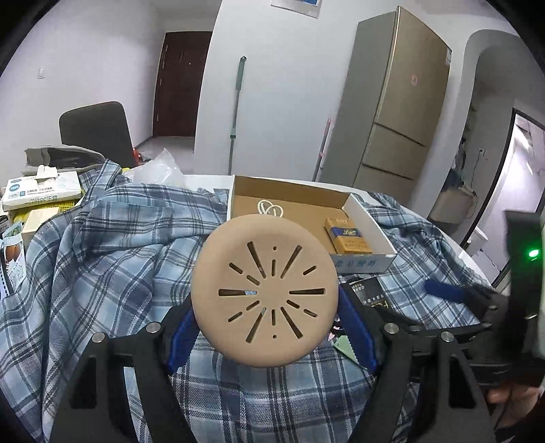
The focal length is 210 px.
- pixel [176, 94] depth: 289.3 cm
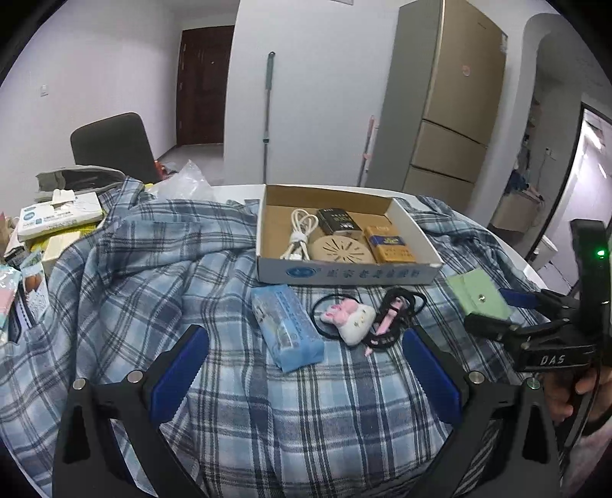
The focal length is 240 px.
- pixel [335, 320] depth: 21.0 cm
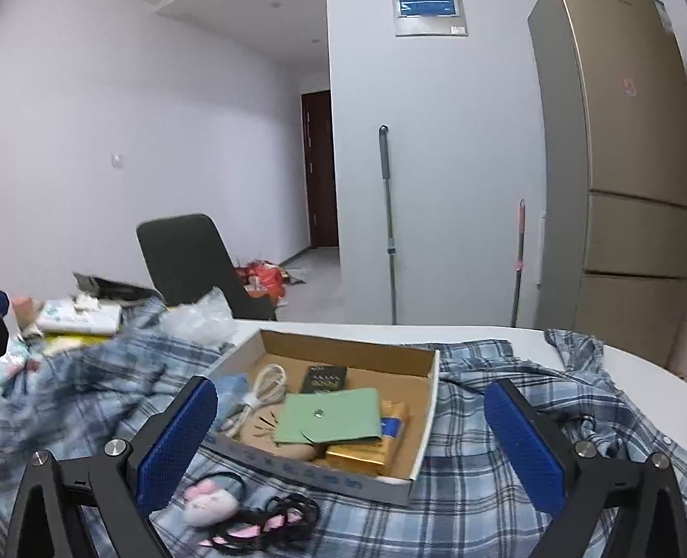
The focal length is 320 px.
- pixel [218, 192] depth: 246.1 cm
